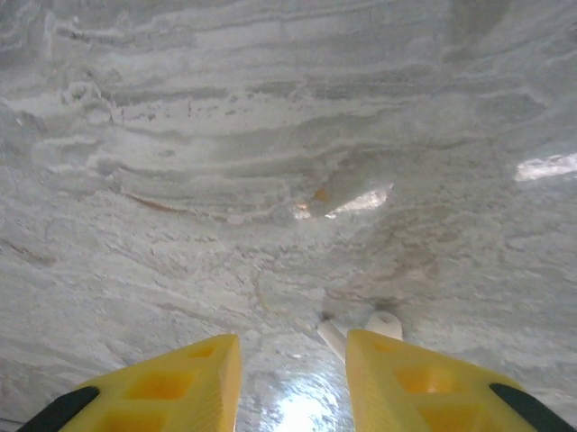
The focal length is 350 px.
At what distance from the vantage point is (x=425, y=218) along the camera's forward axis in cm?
9.8

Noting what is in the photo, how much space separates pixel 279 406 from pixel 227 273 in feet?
0.286

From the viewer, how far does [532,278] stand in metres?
0.097

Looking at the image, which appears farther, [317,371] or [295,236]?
[317,371]

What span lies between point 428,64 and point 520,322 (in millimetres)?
82

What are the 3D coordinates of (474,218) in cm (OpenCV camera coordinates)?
(4.9, 0.1, 9.3)

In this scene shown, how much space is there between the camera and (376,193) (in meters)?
0.098

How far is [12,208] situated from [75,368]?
136mm

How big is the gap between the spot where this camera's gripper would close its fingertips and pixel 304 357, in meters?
0.061

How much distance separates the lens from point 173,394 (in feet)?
0.237

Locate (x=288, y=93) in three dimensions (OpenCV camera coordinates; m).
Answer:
(-0.001, -0.032, 0.091)

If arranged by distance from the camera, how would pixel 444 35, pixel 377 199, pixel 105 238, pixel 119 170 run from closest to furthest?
pixel 444 35 < pixel 377 199 < pixel 119 170 < pixel 105 238

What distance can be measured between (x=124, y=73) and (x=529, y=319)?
14.1 centimetres

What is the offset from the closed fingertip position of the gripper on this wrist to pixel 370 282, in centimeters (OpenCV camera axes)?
(2.5, -1.4, 2.2)

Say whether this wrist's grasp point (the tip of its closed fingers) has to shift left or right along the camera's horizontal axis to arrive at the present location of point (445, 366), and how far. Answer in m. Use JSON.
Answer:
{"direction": "right", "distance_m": 0.030}

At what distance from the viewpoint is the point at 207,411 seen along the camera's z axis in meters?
0.063

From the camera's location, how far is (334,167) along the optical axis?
9.8 cm

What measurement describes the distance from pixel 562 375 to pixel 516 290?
3.8cm

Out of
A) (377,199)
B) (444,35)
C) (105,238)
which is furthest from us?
(105,238)

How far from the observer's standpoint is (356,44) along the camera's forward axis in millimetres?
80

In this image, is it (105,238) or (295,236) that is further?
(105,238)

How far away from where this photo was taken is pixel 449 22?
0.072 m

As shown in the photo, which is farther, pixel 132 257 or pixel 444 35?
pixel 132 257

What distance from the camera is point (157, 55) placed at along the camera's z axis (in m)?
0.098

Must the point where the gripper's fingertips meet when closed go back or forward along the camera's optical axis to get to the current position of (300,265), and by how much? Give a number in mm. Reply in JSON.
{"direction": "forward", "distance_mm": 28}

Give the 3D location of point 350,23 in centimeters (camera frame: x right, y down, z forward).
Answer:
(1.3, -4.3, 7.8)
